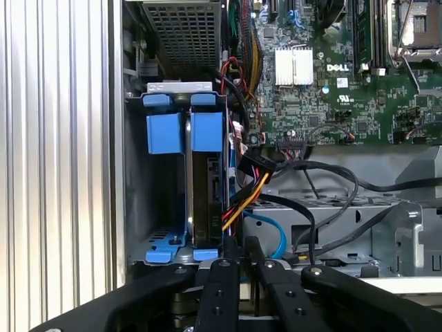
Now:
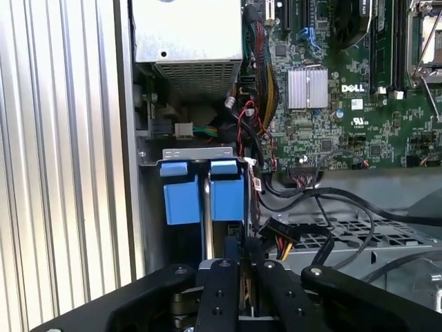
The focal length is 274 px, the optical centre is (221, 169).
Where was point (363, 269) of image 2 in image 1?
[348, 227]
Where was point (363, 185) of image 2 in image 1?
[351, 163]
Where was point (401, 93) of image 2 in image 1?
[383, 69]
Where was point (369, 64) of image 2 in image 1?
[352, 46]
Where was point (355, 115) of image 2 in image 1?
[341, 93]
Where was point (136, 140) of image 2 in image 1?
[123, 72]
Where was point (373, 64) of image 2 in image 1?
[356, 45]
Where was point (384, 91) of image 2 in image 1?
[366, 67]
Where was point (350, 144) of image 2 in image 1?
[337, 121]
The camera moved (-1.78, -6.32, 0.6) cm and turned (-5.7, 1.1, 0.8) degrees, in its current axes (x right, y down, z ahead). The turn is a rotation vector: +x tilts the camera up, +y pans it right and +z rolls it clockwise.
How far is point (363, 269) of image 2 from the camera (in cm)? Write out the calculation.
Match in image 1: (348, 227)
Lens distortion: small
With the camera's turn undone = (348, 227) rotated by (5.7, -1.1, -0.8) degrees = (340, 197)
Disparity in y = 197 - 269 = -72 px
Pixels from centre = 197 - 169 = 28 px
Depth = (focal length × move down - pixels from centre × move ahead) / disparity = (274 × (-6.32) - 28 × 0.6) / (-72) = (-1731.68 - 16.8) / (-72) = -1748.48 / (-72) = 24.3 cm
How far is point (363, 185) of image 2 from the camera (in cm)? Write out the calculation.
Match in image 1: (351, 163)
Lens distortion: small
With the camera's turn undone = (351, 163) rotated by (5.7, -1.1, -0.8) degrees = (345, 134)
Disparity in y = 134 - 185 = -51 px
Pixels from centre = 134 - 169 = -35 px
Depth = (focal length × move down - pixels from centre × move ahead) / disparity = (274 × (-6.32) - (-35) × 0.6) / (-51) = (-1731.68 - (-21)) / (-51) = -1710.68 / (-51) = 33.5 cm
